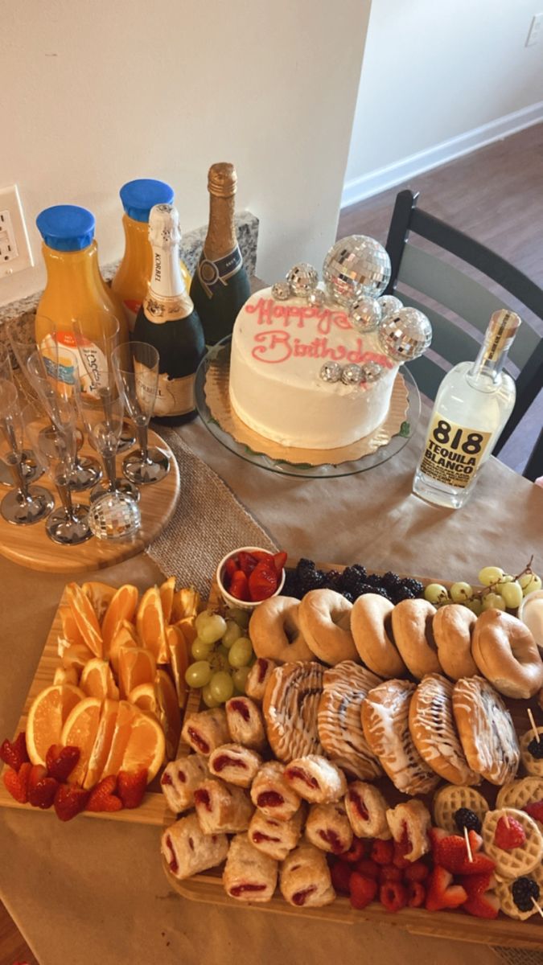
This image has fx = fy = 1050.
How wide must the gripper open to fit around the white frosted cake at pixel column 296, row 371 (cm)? around 21.5 cm
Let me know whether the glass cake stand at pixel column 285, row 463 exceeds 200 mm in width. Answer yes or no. yes
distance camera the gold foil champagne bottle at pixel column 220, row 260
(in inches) around 56.1 in
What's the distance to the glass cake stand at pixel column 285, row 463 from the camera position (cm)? around 129.3 cm
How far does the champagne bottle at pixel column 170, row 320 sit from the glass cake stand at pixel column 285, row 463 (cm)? around 23.5 cm
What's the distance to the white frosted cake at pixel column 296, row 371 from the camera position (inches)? around 49.4 in
